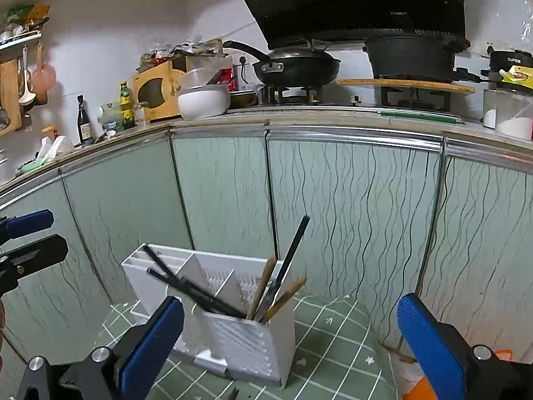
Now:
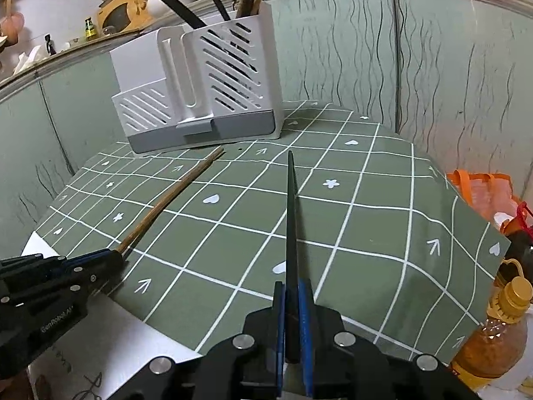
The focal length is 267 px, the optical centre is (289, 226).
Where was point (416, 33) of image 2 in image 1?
[456, 214]
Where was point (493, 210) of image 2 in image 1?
hidden
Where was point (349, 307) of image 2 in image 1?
out of view
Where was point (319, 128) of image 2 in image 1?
[322, 377]
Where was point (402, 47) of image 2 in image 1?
[438, 227]
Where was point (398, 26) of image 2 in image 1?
[439, 203]
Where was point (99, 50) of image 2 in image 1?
[127, 149]
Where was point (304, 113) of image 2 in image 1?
[315, 340]
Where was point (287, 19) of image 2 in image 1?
[321, 170]
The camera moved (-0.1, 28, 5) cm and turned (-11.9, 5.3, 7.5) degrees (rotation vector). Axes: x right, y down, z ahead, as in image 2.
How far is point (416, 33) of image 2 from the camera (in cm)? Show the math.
Match in image 1: (456, 214)
Lens distortion: too large to triangulate
Estimated depth ≈ 45.1 cm
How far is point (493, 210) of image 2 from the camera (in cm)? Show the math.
Match in image 1: hidden, so can't triangulate
Estimated depth ≈ 51.1 cm
